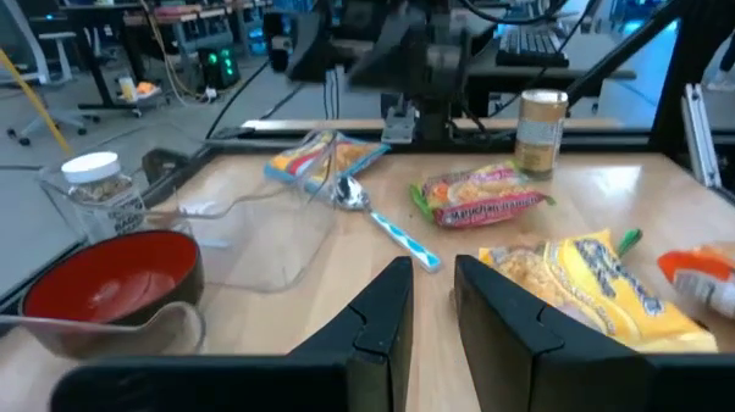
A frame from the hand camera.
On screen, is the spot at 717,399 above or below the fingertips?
below
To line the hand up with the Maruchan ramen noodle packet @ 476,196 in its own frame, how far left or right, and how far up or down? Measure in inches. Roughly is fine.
3 inches right, then 4 inches down
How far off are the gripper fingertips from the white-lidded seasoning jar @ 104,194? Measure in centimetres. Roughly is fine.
~38 centimetres
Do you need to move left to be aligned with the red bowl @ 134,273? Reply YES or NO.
YES
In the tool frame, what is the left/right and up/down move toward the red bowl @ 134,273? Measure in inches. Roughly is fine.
9 inches left, then 5 inches down
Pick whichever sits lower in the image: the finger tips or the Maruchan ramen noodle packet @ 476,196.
the finger tips
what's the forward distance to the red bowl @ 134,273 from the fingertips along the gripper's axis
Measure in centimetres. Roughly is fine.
~19 centimetres
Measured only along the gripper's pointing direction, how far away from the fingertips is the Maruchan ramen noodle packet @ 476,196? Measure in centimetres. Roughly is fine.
~31 centimetres
